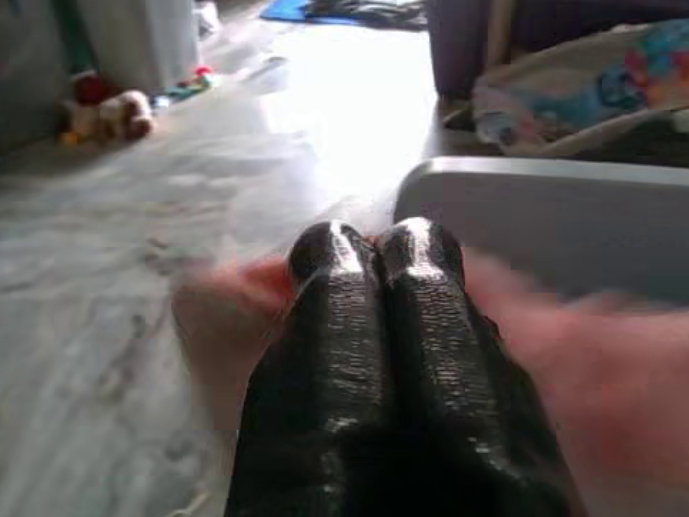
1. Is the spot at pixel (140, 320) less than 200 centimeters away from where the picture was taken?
Yes.
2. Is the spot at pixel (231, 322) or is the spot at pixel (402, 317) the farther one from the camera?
The spot at pixel (231, 322).
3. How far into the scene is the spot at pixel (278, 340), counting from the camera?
About 7 centimeters.
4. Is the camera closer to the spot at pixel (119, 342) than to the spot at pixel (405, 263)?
No.
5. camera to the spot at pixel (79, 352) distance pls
About 112 centimeters.
